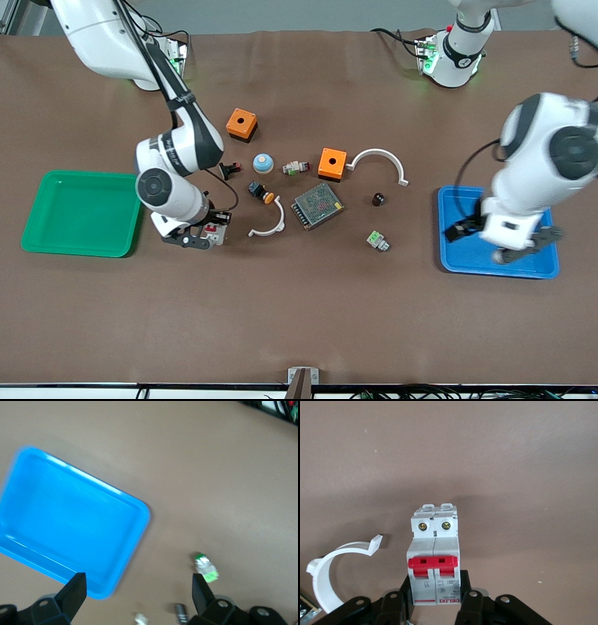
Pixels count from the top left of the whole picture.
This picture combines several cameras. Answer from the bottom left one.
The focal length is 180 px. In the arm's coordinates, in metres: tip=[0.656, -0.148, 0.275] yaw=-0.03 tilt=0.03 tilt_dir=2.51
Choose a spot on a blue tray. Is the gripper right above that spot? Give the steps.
Blue tray: at (69, 527)
Going straight down, the gripper lands at: (148, 532)
Error right in the picture ≈ -0.196 m
Error up in the picture ≈ 0.015 m
Picture right, in the arm's axes = (cos(yaw), sin(yaw)) = (cos(-0.03), sin(-0.03)) = (1.000, -0.030)
Picture up, in the arm's axes = (-sin(yaw), cos(yaw)) = (0.030, 1.000)
Move = error right * picture right + error up * picture up = -0.196 * (1.000, -0.030) + 0.015 * (0.030, 1.000) = (-0.196, 0.021) m
New position = tip + move = (0.656, -0.148) + (-0.196, 0.021) = (0.460, -0.127) m
Length of the move = sqrt((-0.196)^2 + 0.021^2) = 0.197 m
Lined up (within 0.02 m)? 0.197 >= 0.02, so no
